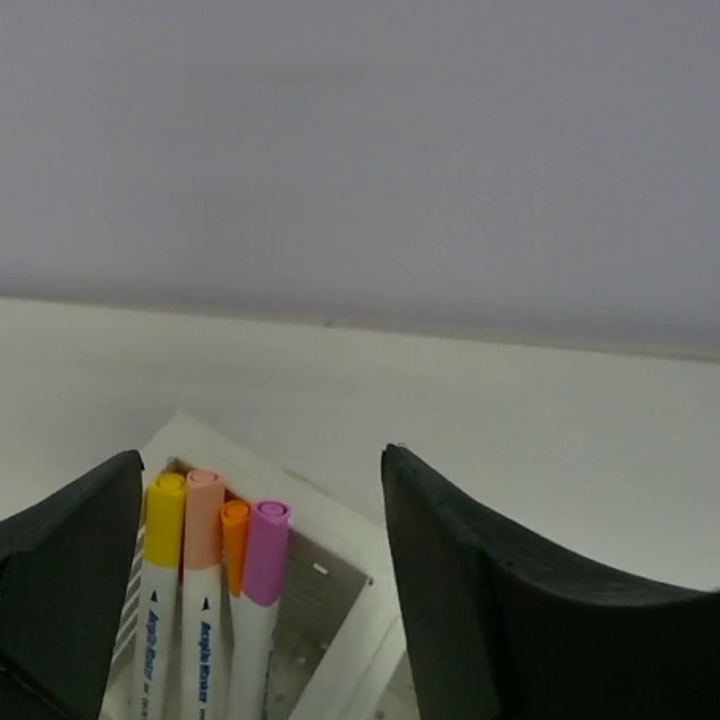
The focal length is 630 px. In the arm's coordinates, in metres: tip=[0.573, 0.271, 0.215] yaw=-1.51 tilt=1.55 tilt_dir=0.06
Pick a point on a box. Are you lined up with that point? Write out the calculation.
Box: at (341, 703)
Spot straight below the gripper: (265, 545)
Error right in the image ≈ 0.019 m
Error up in the image ≈ -0.042 m
Image right, in the arm's axes = (cos(yaw), sin(yaw)) = (cos(-1.51), sin(-1.51)) = (0.061, -0.998)
Image up, in the arm's axes = (-sin(yaw), cos(yaw)) = (0.998, 0.061)
Move = error right × image right + error up × image up = 0.019 × (0.061, -0.998) + (-0.042) × (0.998, 0.061) = (-0.041, -0.022) m
Target = tip + move = (0.573, 0.271) + (-0.041, -0.022) = (0.532, 0.249) m
Length of the move = √((-0.041)² + (-0.022)²) = 0.047 m
Lined up (within 0.02 m)? 0.047 ≥ 0.02, so no
